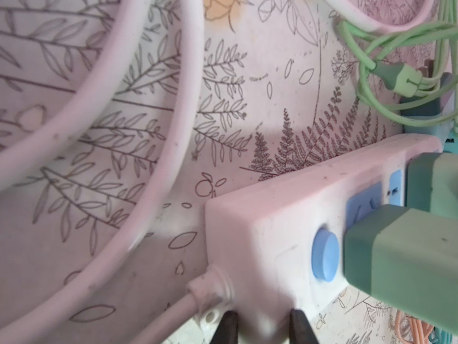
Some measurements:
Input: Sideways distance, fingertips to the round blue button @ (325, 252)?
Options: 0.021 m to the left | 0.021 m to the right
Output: 0.021 m to the right
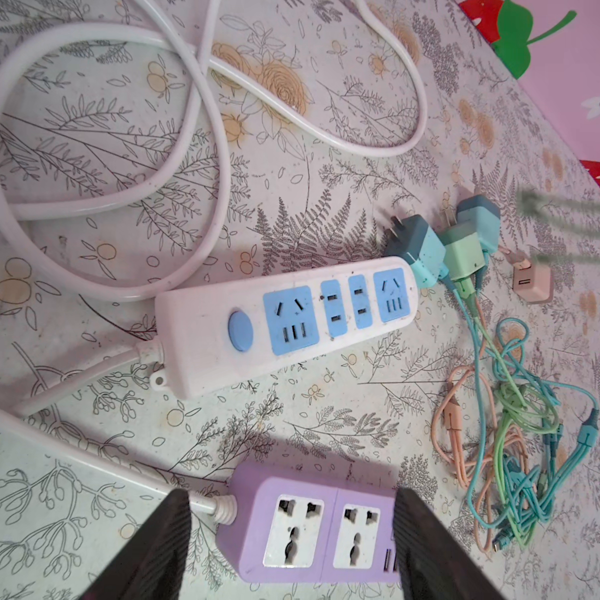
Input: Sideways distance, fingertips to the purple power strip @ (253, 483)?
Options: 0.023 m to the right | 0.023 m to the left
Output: 0.023 m to the left
